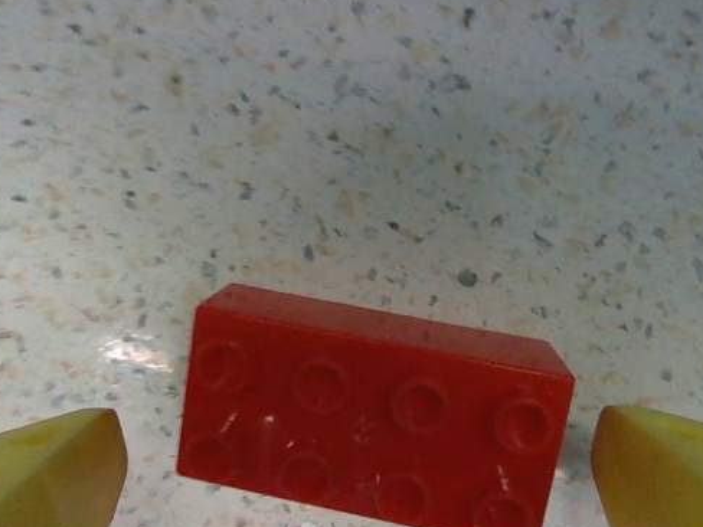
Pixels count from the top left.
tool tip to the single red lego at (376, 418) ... 0.2 inches.
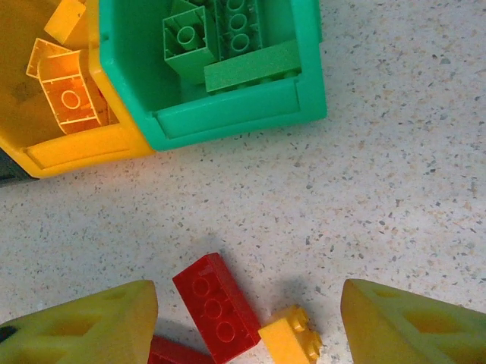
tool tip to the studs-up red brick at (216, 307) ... 4.4 inches.
